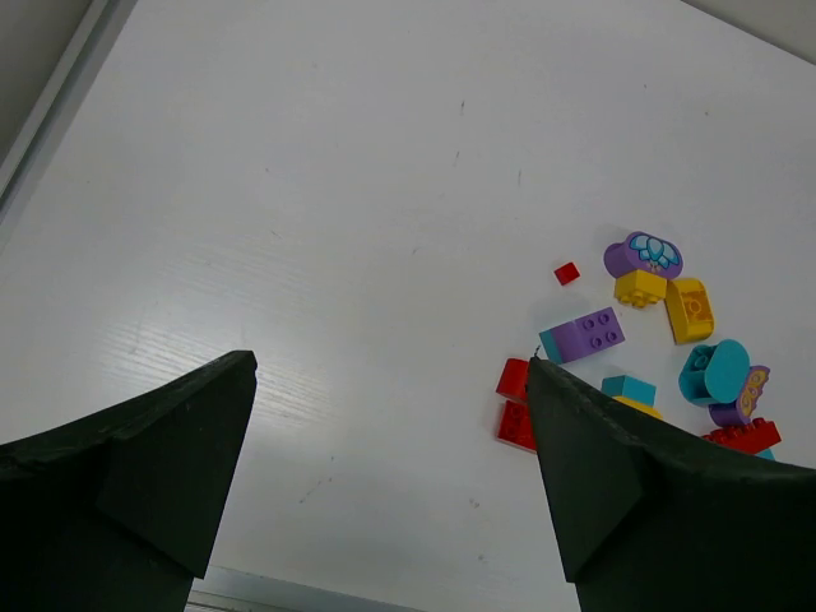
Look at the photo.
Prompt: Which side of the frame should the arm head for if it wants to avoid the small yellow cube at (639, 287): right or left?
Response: left

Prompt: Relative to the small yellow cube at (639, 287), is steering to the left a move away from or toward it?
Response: away from

